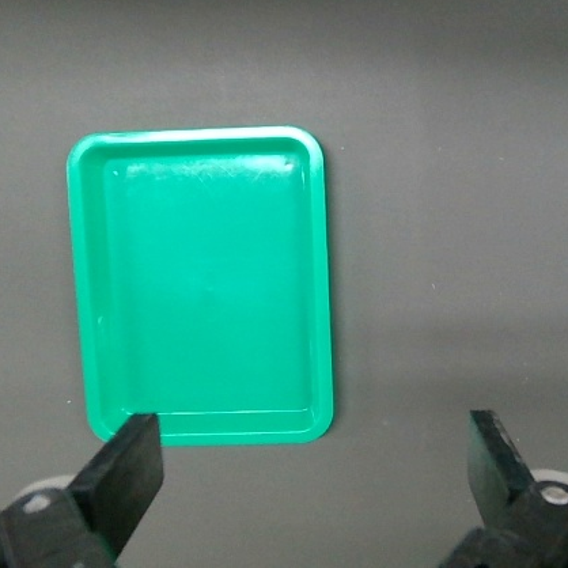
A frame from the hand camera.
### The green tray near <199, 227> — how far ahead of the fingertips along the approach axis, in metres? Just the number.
0.407

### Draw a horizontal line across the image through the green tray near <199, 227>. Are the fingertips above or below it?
below

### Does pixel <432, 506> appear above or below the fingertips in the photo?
below

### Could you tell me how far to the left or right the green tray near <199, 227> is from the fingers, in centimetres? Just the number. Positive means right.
-15.2

